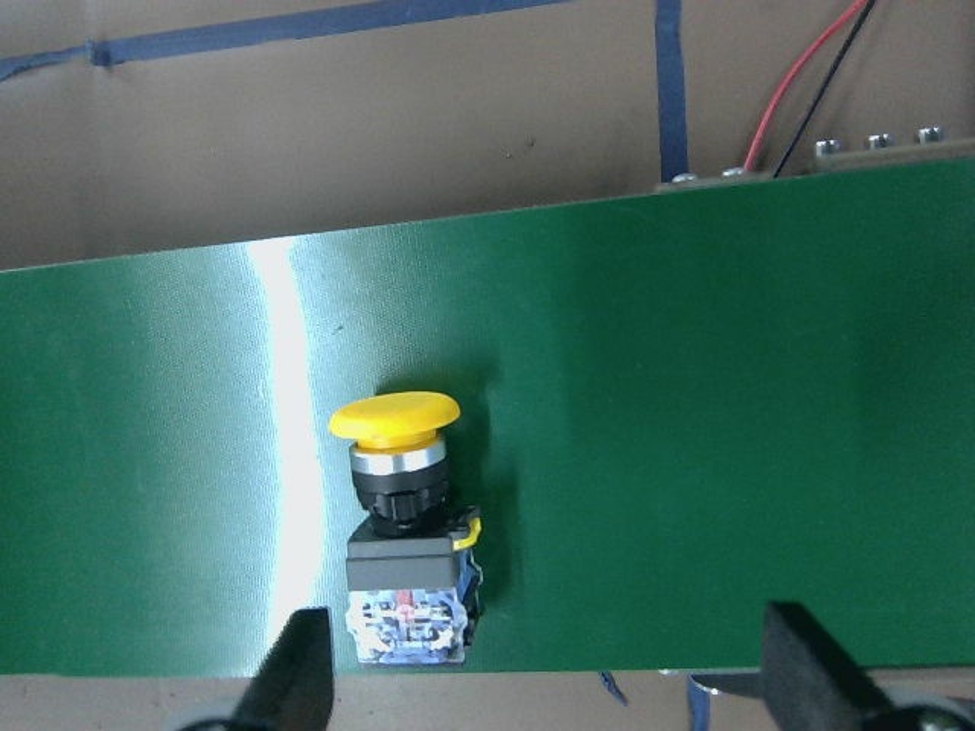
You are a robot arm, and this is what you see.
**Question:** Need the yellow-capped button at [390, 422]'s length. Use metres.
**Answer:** 0.037 metres

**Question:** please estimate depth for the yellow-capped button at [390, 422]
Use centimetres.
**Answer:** 20.6 centimetres

